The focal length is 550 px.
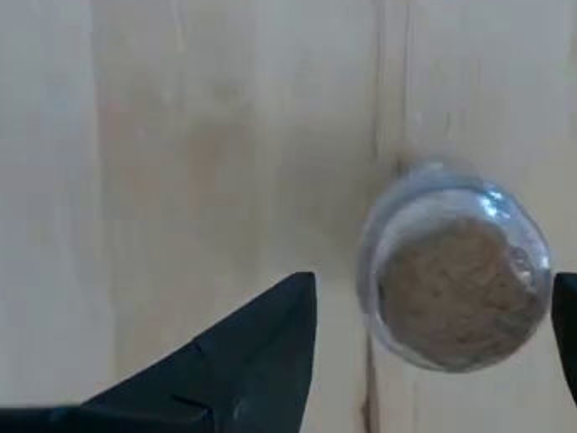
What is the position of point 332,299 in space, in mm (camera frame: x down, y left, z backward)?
(25, -14, -163)

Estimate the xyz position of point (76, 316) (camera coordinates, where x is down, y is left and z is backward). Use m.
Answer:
(0.030, 0.063, -0.180)

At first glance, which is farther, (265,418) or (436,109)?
(436,109)

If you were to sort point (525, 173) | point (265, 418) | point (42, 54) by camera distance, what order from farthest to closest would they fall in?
point (42, 54) → point (525, 173) → point (265, 418)

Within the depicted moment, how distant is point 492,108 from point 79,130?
11.8cm

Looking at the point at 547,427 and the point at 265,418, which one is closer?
the point at 265,418

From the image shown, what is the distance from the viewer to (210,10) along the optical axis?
0.155 meters

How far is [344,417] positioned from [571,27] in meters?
0.132

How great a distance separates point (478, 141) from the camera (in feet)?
0.480

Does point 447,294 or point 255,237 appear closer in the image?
point 447,294

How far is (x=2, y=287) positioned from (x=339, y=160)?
0.363 feet

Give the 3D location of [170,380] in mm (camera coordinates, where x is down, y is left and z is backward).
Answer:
(19, 14, -69)

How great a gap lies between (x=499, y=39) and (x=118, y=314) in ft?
0.452

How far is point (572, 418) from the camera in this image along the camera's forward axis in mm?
155

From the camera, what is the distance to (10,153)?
6.88 inches

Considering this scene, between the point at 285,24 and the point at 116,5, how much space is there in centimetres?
4.8

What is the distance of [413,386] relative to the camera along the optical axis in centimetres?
16.3

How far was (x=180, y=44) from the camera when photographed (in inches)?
6.26

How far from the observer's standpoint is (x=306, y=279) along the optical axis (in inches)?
4.14

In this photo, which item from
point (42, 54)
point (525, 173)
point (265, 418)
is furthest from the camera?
point (42, 54)

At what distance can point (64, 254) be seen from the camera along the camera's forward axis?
0.581ft

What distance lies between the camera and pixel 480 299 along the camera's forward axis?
0.097 meters
